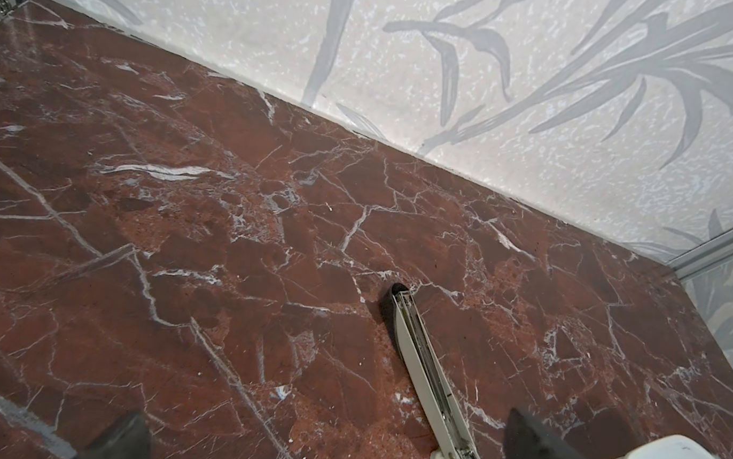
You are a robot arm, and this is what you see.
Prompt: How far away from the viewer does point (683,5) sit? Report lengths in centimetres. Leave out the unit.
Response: 47.4

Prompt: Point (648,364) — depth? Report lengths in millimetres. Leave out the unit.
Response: 548

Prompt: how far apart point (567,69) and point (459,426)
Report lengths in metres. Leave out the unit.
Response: 0.460

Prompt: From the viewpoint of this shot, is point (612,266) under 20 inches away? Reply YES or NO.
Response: NO

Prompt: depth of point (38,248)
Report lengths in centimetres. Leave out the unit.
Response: 24.9

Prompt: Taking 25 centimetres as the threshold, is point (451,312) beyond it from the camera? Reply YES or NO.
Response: YES

